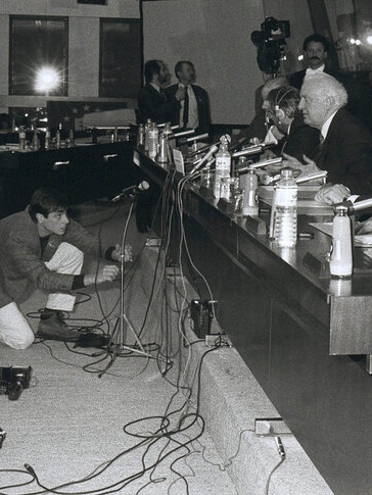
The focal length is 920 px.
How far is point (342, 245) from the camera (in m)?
1.98
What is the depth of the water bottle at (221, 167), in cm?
370.9
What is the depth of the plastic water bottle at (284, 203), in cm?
248.8
